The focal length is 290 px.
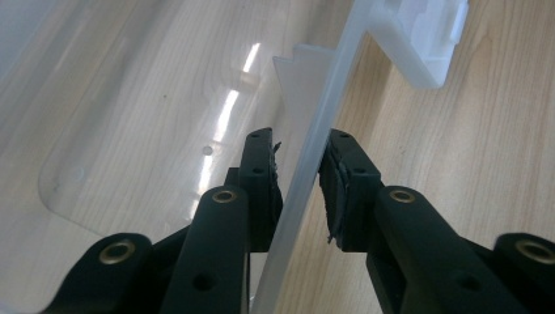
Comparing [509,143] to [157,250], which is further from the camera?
[509,143]

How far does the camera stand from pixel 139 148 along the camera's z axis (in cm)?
18.6

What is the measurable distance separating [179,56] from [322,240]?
0.514 ft

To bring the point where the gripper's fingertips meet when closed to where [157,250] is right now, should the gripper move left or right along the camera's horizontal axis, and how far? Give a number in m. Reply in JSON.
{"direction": "left", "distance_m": 0.038}

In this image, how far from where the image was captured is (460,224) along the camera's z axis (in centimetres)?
15.1

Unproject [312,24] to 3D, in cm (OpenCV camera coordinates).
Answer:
(2.4, -9.2, 19.6)

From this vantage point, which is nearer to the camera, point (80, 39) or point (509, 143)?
point (509, 143)

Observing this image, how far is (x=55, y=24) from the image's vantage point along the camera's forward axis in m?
0.224

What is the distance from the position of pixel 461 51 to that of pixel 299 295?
17.6 centimetres

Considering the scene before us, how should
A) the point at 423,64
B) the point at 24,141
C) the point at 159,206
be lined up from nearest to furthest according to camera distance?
the point at 423,64, the point at 159,206, the point at 24,141

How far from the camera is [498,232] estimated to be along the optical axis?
0.148 m

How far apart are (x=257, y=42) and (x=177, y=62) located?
0.058 metres

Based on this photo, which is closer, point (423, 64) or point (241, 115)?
point (423, 64)

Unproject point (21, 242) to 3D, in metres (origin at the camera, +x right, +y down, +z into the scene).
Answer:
(-0.163, 0.054, 0.179)

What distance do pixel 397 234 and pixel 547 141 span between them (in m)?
0.157

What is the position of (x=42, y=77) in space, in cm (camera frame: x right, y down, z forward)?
(-17.7, -6.0, 21.2)

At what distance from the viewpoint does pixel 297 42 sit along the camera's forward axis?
0.634ft

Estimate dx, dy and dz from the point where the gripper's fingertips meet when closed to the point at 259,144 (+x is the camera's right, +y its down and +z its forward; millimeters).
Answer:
(-16, -6, -14)

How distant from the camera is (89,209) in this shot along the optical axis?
7.06 inches

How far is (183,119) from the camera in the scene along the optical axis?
18.8 centimetres

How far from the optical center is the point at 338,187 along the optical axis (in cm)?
8.3

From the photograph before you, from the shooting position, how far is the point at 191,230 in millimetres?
63

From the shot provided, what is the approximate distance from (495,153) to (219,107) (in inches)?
6.54

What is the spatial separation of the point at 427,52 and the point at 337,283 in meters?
0.119

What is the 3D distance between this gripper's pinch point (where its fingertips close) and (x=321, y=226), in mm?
62

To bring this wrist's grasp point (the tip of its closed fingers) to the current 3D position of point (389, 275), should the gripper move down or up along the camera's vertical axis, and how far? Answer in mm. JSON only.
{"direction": "down", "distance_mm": 28}

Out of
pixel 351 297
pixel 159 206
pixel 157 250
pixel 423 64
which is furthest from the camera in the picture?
pixel 159 206
